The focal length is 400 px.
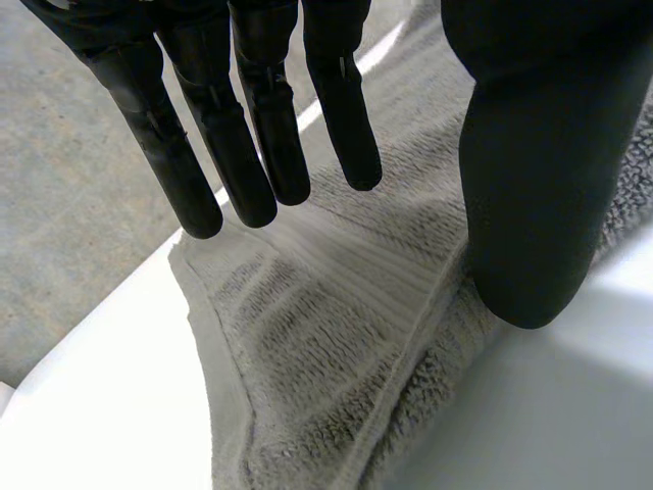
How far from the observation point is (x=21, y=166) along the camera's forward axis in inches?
19.57

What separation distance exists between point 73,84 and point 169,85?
116 millimetres

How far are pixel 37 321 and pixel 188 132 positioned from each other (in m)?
0.33

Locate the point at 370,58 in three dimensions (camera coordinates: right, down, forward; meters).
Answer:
(0.069, -0.300, 0.631)

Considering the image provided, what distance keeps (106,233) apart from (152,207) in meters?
0.07

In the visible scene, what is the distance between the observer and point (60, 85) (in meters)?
0.50

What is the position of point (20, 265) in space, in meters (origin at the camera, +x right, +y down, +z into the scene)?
(-0.396, 0.023, 0.513)

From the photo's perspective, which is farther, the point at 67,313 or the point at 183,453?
the point at 67,313

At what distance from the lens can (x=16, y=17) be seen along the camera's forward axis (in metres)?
0.47

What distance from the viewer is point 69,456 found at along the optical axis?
0.29 metres

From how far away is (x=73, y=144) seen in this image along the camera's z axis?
517mm

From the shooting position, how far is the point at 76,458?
0.930 feet

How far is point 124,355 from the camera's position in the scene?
1.188 ft

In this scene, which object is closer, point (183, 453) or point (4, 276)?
point (183, 453)

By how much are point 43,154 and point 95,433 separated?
1.255ft

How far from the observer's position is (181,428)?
238 mm

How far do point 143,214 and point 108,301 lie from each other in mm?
128

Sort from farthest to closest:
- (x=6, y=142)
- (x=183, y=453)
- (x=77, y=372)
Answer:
(x=6, y=142), (x=77, y=372), (x=183, y=453)

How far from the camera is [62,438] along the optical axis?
318 millimetres

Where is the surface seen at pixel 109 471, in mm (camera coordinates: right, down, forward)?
(-136, 140, 249)

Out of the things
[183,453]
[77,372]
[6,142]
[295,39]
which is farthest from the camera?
[295,39]

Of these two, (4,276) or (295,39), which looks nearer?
(4,276)

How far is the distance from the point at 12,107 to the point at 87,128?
79 mm
